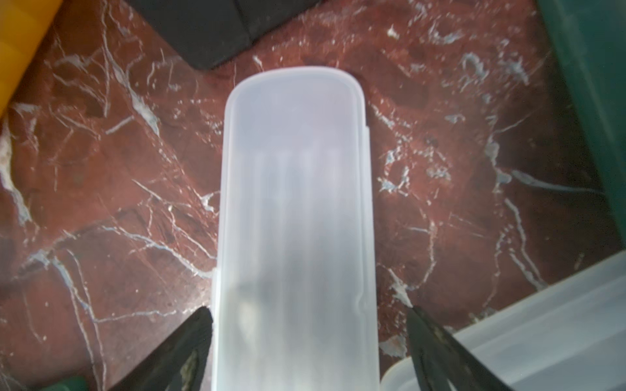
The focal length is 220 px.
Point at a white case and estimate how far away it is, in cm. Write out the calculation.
Location: (294, 202)
Edge pixels: (218, 229), (373, 228)
Span in pixels = sqrt((373 - 218)^2 + (229 - 228)^2) = 155 px
True span: about 8.6 cm
Distance from the camera = focal length * true span / span in pixels = 220 * 8.6 / 155 = 12.2 cm
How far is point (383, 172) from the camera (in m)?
0.12
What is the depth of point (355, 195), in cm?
11.7
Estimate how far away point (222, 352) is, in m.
0.12
